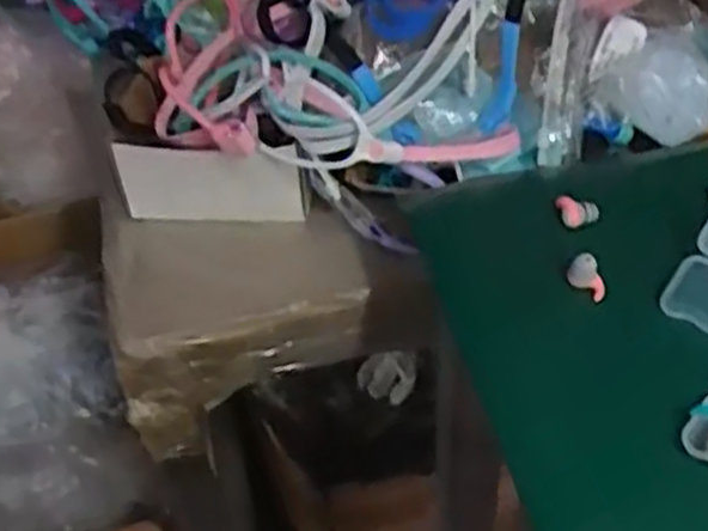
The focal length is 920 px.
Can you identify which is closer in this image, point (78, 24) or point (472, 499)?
point (472, 499)

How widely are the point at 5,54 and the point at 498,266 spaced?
1058 mm

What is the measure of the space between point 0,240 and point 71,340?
254 mm

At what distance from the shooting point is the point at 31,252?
1224 mm

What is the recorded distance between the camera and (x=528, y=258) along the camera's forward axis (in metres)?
0.543

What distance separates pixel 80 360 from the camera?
1.039m

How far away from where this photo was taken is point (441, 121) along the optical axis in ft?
2.112

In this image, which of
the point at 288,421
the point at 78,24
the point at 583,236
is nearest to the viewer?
the point at 583,236

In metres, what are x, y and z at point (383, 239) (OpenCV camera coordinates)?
(0.020, -0.017, 0.621)

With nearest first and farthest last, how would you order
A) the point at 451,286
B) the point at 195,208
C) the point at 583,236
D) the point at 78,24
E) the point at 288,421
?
the point at 583,236 → the point at 451,286 → the point at 195,208 → the point at 78,24 → the point at 288,421

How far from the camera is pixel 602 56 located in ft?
1.994

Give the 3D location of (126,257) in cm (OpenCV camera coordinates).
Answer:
(-16.9, -0.6, 68.0)

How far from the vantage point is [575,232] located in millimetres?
510

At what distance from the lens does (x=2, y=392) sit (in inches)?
40.76

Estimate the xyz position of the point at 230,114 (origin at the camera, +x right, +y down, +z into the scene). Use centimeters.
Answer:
(-7.8, -9.6, 58.2)

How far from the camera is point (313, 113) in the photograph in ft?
1.964

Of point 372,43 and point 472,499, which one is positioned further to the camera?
point 472,499

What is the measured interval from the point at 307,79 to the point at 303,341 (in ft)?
0.569

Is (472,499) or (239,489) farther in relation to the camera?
(239,489)

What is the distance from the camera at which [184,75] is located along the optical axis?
2.146ft

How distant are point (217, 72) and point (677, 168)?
0.987ft

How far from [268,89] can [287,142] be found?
39mm

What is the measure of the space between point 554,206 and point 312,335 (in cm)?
18.9
